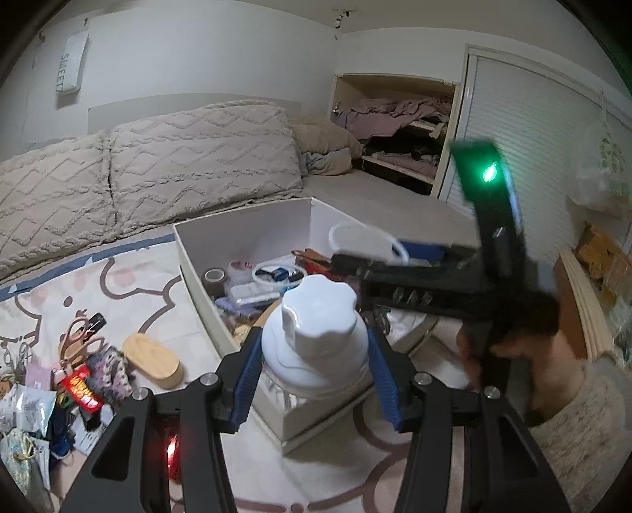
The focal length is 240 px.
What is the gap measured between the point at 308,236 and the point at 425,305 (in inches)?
15.04

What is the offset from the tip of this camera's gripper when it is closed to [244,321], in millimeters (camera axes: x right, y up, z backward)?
(-82, -25, -146)

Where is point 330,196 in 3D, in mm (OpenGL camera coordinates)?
(61, 276, -864)

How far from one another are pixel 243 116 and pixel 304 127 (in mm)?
392

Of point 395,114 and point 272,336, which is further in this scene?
point 395,114

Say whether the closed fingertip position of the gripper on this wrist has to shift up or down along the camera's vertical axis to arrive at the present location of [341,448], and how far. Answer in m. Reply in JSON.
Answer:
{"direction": "down", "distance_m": 0.143}

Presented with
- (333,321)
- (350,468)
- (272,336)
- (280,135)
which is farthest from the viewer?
(280,135)

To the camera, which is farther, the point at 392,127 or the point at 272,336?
the point at 392,127

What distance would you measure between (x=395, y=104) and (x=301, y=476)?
1.556 metres

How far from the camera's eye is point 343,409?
200 millimetres

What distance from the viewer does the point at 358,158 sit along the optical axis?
124.0 cm

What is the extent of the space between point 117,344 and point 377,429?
0.345 m

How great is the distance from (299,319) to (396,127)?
49.42 inches

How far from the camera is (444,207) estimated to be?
920mm

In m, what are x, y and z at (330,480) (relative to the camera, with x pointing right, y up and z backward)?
(0.015, -0.196, -0.165)

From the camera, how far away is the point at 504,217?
0.092 meters

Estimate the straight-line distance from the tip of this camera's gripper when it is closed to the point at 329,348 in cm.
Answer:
4.5

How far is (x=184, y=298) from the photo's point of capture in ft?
1.144

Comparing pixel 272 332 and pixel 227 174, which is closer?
pixel 272 332

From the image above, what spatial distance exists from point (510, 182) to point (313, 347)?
0.400 ft

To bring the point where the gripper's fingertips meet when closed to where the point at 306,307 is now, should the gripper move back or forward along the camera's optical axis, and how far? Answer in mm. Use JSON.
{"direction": "back", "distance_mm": 45}

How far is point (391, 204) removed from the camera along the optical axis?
2.853 feet

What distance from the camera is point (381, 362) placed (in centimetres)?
8.8

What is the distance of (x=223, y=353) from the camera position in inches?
8.50

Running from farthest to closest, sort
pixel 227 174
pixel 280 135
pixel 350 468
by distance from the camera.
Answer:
pixel 280 135 > pixel 227 174 > pixel 350 468

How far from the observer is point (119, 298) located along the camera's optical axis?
305 millimetres

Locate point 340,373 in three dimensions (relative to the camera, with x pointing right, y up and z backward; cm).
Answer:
(1.1, -4.3, -9.5)
